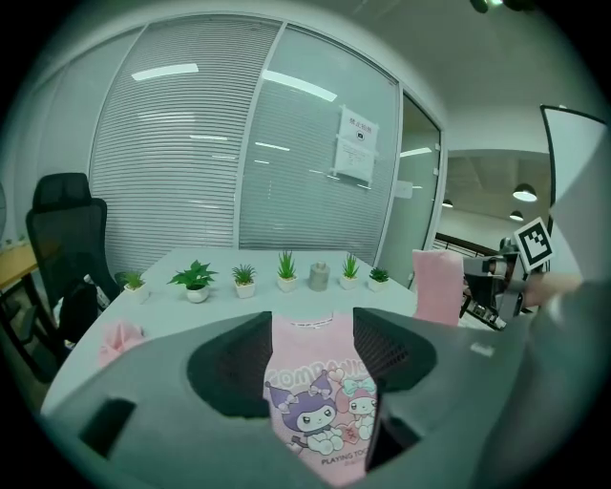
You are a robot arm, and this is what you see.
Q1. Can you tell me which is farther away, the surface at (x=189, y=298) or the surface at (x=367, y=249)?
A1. surface at (x=367, y=249)

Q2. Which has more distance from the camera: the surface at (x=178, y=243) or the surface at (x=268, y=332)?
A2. surface at (x=178, y=243)

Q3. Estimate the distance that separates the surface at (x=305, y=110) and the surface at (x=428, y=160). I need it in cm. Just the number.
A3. 158

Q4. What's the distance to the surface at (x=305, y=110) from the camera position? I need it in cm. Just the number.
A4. 68

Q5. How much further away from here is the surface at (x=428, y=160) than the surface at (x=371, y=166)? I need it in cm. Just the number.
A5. 38

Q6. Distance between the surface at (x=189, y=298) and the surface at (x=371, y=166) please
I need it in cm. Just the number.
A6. 120

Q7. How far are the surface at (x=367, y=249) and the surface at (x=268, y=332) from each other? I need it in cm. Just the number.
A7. 117

